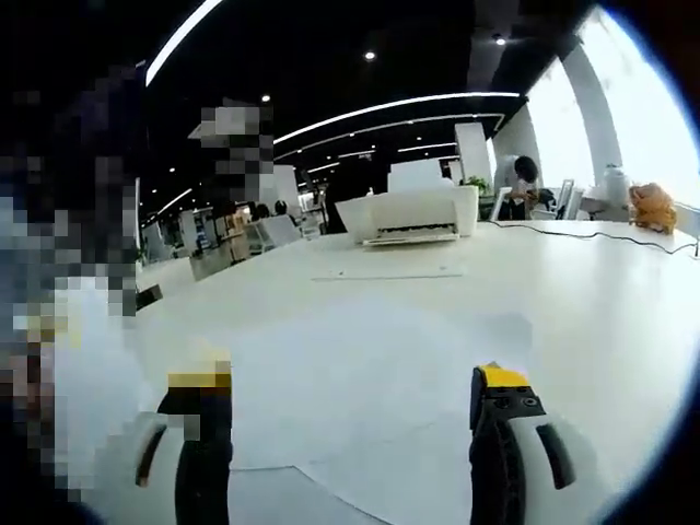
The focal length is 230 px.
Which has the lower depth value, the surface at (481,275) or the white printer at (410,213)? surface at (481,275)
Which one is farther, camera-wise: the single sheet at (377,356) or the surface at (395,263)? surface at (395,263)
i need the depth for the surface at (353,217)
Give it in inches. Number only. 28.0
